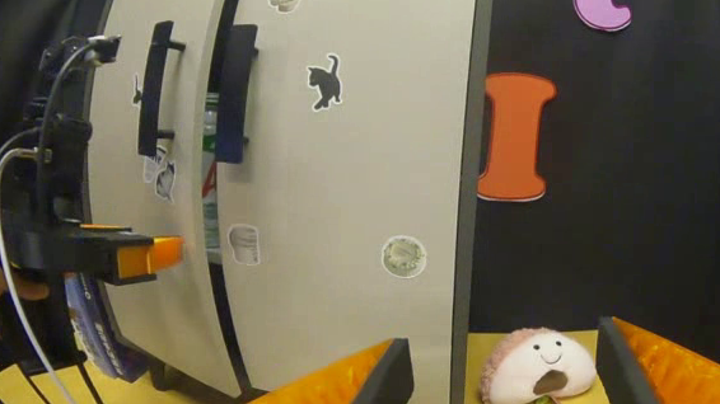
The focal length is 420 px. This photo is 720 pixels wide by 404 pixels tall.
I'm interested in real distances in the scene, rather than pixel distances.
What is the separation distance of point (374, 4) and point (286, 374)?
507 mm

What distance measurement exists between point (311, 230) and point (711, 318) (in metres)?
1.124

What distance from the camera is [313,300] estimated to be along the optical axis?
451mm

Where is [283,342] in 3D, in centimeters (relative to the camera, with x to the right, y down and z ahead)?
(-10.6, 19.5, 47.8)

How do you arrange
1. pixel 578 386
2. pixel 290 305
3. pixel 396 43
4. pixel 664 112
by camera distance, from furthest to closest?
pixel 664 112 → pixel 578 386 → pixel 290 305 → pixel 396 43

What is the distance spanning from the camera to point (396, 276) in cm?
42.2

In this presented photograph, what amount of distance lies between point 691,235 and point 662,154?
27.6cm

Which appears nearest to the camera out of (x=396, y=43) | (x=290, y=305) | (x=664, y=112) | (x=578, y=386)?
(x=396, y=43)

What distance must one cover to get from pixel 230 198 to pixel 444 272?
0.827 feet

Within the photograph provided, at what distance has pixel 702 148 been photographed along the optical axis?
0.764m

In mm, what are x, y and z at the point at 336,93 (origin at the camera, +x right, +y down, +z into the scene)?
(-28, -122, 398)

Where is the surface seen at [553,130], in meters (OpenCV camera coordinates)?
(0.456, -0.193, 0.871)

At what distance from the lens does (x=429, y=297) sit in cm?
42.0

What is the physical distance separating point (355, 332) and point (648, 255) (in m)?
0.842

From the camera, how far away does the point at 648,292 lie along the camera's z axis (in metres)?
0.864

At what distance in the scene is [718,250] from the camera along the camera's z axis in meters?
0.782

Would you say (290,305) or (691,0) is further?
(691,0)

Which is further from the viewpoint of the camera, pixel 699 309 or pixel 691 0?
pixel 699 309

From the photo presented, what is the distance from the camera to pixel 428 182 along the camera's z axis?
39.8cm

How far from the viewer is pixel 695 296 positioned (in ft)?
2.706

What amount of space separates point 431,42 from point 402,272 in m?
0.269

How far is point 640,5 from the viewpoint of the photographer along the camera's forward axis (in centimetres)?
75.8

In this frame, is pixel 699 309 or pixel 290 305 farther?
pixel 699 309
